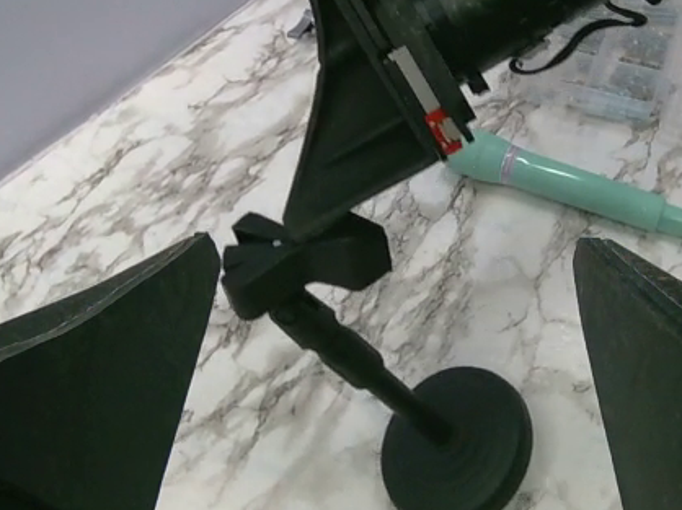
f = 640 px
Question: In the image, does the gripper appear to the left of the stand at (457,444)?
(A) Yes
(B) No
Answer: (A)

Question: Which side of the frame should the green microphone at (493,160) be slid toward to align with the gripper?
(A) left
(B) right
Answer: (A)

Question: With respect to the picture, does the stand at (457,444) head down or up to reach the green microphone at (493,160)?
(A) up
(B) down
Answer: (A)

